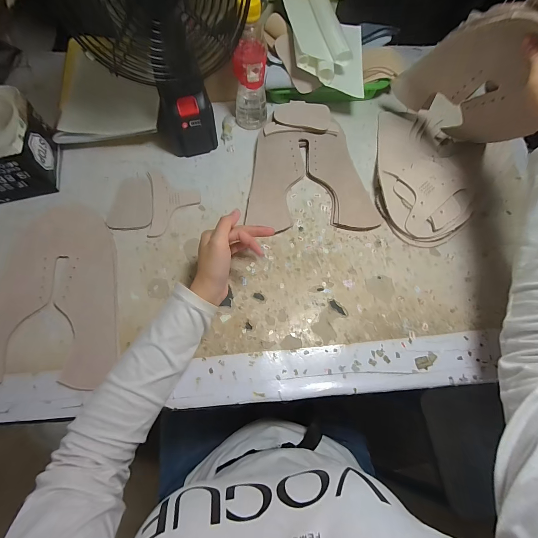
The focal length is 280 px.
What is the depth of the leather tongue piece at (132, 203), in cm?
46.5
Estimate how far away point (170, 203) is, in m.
0.47
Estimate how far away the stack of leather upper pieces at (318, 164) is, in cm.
48.9
